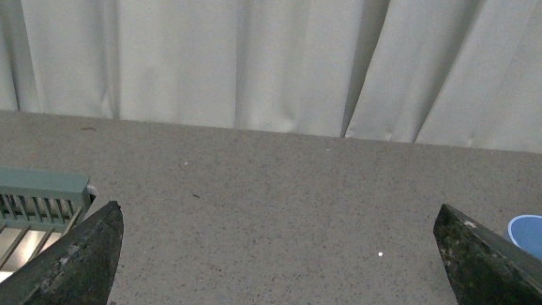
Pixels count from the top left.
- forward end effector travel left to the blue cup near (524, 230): 18.6 cm.
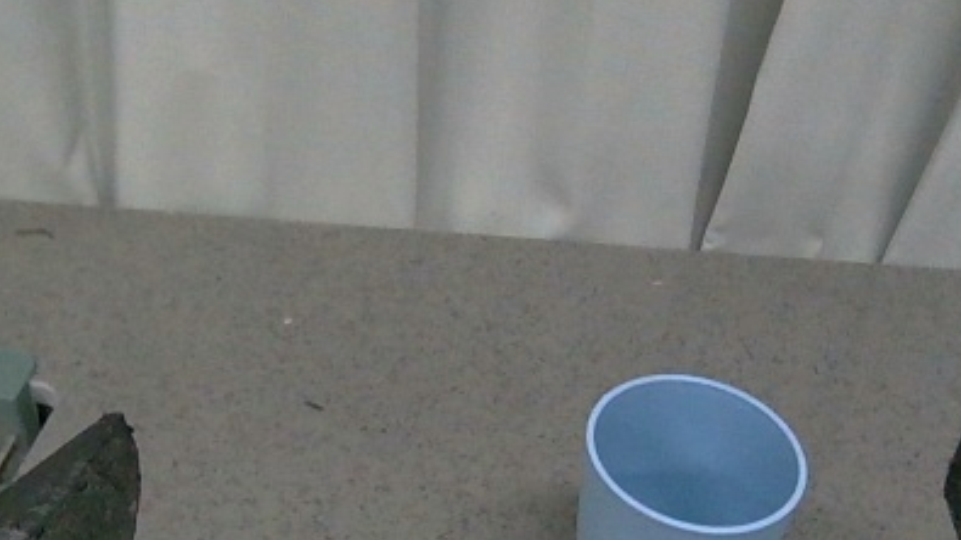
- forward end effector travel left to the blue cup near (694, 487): 22.3 cm.
